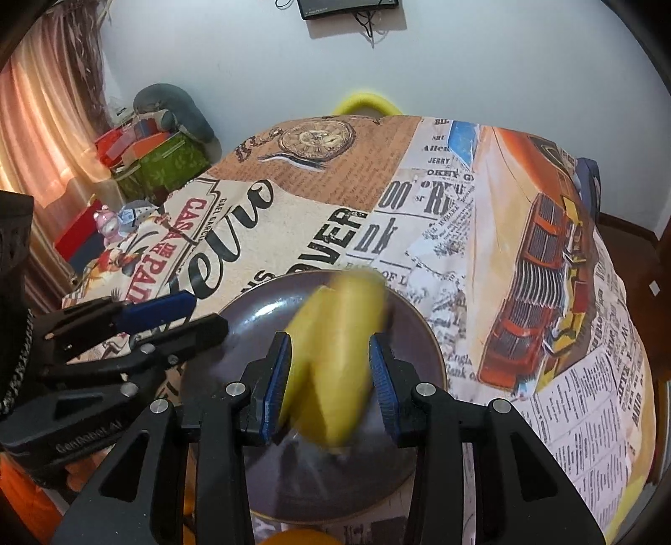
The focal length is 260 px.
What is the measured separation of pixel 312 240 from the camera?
0.932 feet

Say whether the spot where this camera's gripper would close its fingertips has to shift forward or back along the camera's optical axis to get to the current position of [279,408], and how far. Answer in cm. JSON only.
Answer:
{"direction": "back", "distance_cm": 4.5}

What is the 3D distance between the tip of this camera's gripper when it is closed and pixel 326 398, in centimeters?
3.6

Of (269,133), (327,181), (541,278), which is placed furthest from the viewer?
(269,133)

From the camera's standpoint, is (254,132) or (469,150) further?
(254,132)

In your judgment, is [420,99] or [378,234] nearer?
[378,234]

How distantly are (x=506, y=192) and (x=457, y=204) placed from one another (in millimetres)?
70

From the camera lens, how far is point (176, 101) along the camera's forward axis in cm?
98.4

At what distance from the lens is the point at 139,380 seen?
0.077 metres

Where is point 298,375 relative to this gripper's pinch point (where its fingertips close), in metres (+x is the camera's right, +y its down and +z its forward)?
(-0.019, 0.024, 0.025)

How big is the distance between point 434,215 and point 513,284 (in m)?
0.116

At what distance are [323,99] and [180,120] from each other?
805 millimetres

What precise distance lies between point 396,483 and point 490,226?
0.796 feet

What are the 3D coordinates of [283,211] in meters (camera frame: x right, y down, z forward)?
(-0.057, -0.085, 0.323)

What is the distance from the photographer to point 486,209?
24.0 centimetres

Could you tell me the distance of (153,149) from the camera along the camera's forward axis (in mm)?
1027

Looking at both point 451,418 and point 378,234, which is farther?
point 378,234

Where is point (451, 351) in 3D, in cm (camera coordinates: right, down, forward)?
(9.1, 5.4, 17.0)

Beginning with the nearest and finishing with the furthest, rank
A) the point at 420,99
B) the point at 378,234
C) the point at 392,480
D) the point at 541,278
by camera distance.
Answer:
the point at 392,480 < the point at 541,278 < the point at 378,234 < the point at 420,99

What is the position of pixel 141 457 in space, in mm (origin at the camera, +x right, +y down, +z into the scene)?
(-53, 52, 46)

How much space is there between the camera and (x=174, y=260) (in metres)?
0.304

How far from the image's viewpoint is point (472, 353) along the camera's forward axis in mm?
164

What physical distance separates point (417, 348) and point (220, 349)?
154 millimetres

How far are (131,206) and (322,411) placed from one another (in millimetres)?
711

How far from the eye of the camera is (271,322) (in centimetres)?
20.8

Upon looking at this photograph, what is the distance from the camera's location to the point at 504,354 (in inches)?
6.13

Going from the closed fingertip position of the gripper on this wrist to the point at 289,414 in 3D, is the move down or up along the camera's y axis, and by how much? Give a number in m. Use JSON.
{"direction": "down", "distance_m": 0.055}
